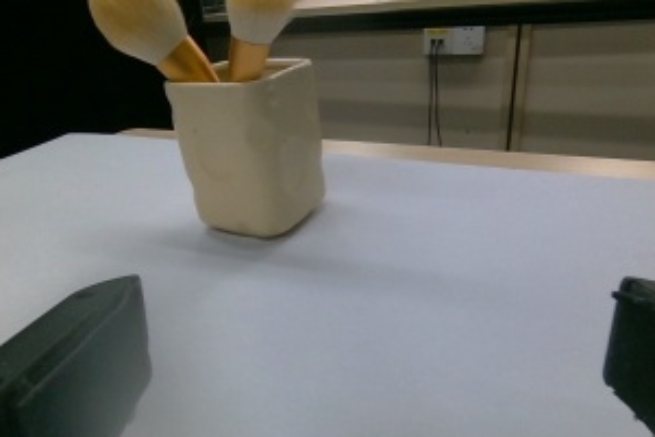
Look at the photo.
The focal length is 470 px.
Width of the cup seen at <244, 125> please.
9.8 centimetres
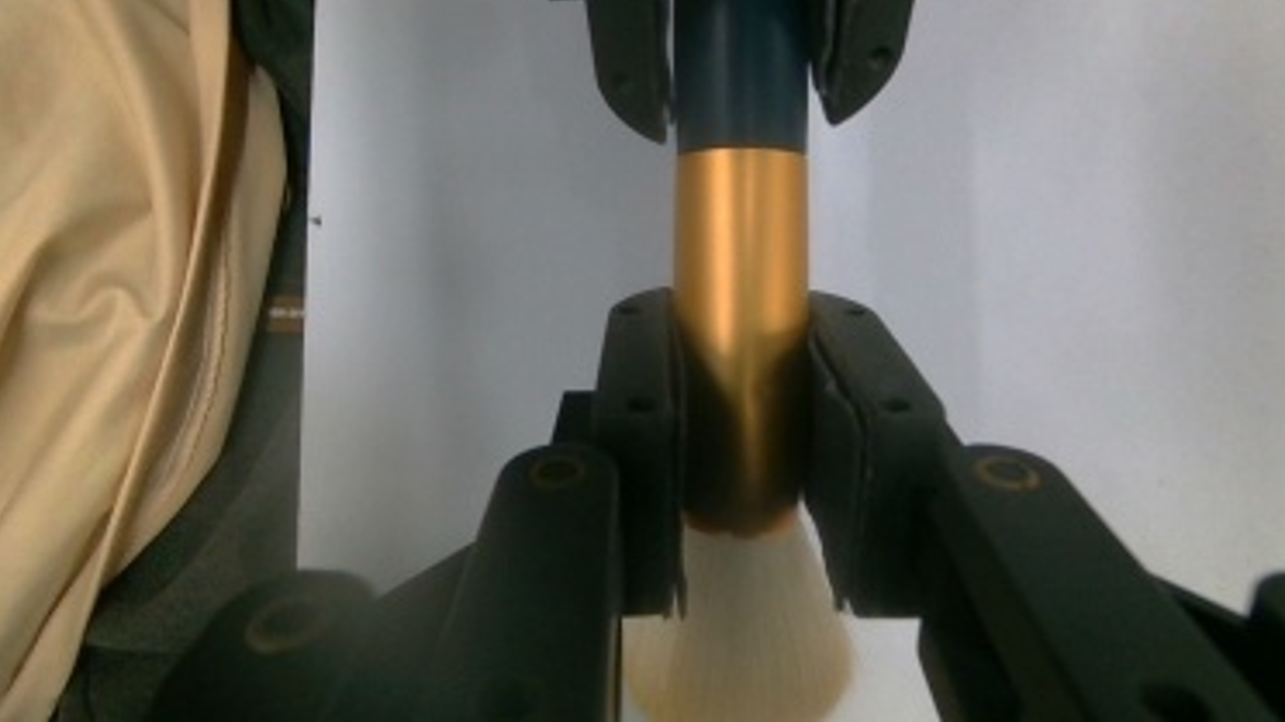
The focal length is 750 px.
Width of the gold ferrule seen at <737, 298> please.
1.3 centimetres
